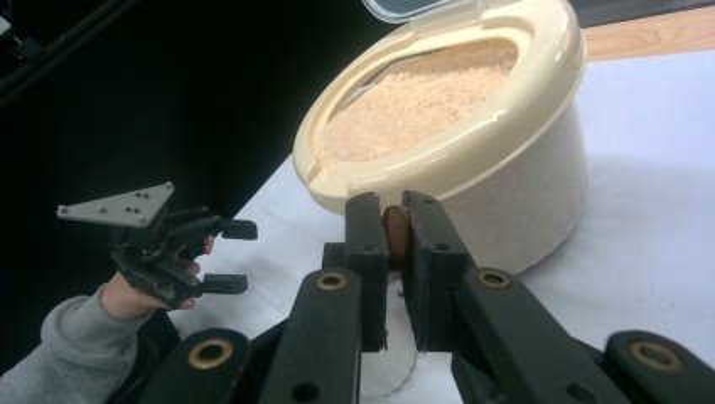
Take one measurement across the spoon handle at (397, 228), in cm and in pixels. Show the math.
Real span ≈ 1.7 cm
Edge pixels: (397, 206), (397, 266)
Apparent span = 266 - 206 = 60 px
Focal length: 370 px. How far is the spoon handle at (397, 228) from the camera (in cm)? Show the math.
Depth = focal length · real span / apparent span = 370 · 1.7 / 60 = 10.5 cm
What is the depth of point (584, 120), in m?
0.338
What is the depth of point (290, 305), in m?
0.397
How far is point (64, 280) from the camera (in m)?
1.030
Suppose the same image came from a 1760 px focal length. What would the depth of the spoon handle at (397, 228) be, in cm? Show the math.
Depth = focal length · real span / apparent span = 1760 · 1.7 / 60 = 49.9 cm
